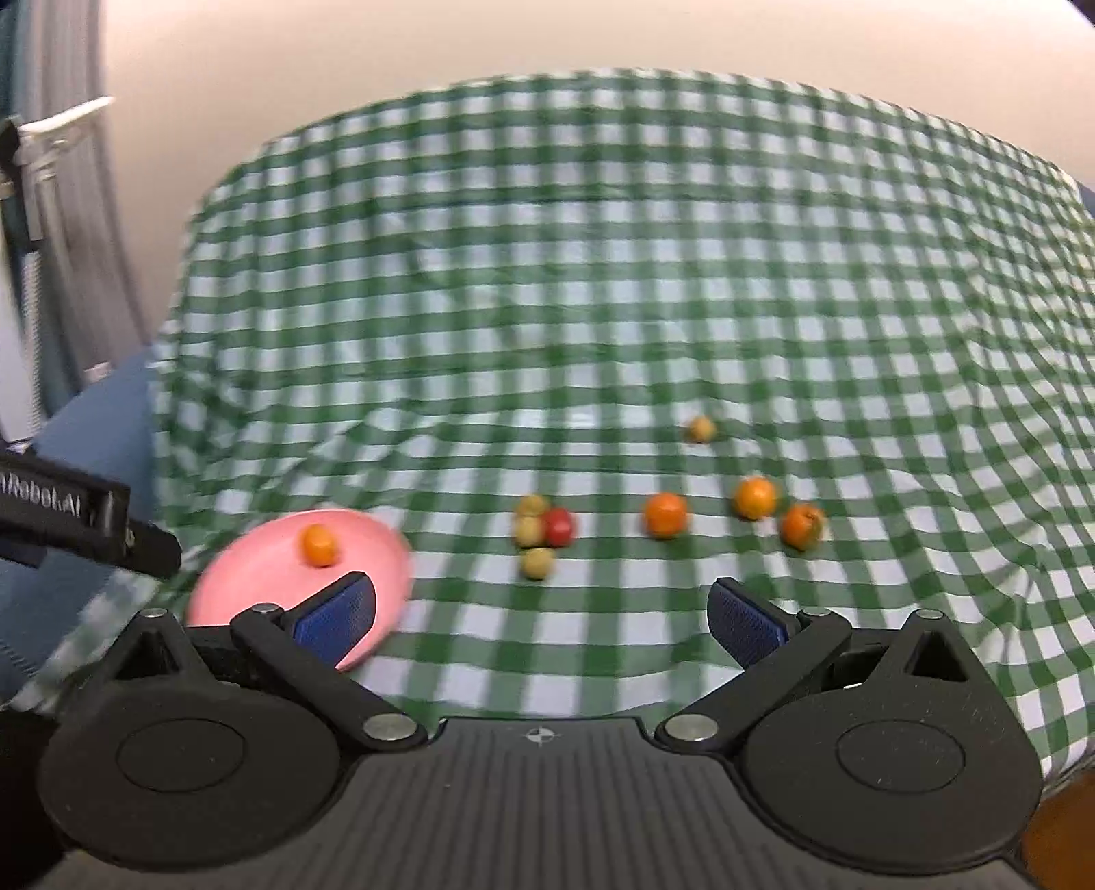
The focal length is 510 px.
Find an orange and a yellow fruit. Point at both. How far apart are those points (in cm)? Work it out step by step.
Orange: at (667, 511), depth ≈ 42.1 cm
Yellow fruit: at (538, 561), depth ≈ 40.1 cm
Gap across the image ≈ 11.5 cm
Depth gap = 42.1 − 40.1 = 2.0 cm
Total distance = √(gap across the image² + depth gap²) = √(11.5² + 2.0²) = 11.7 cm
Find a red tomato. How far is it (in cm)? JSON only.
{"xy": [560, 530], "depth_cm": 43.0}
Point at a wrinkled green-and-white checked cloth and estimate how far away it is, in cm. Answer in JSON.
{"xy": [450, 304], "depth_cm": 64.4}
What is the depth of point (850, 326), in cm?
55.8
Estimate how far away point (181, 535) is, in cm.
42.4
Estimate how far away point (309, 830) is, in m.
0.036
